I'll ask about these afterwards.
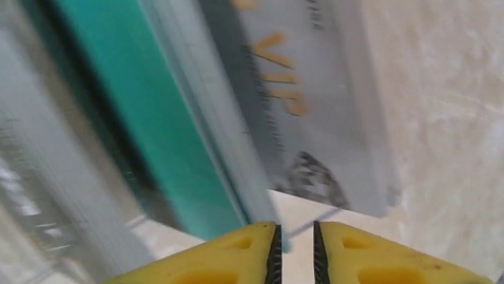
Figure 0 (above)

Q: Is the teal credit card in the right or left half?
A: left
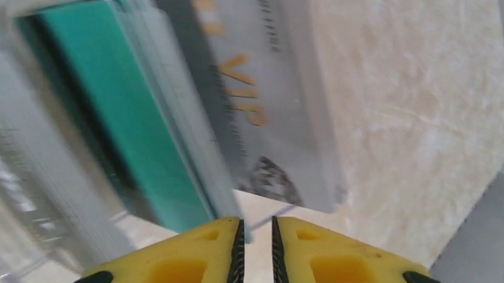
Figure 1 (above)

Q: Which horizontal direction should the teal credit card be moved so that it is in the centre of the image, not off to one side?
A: right
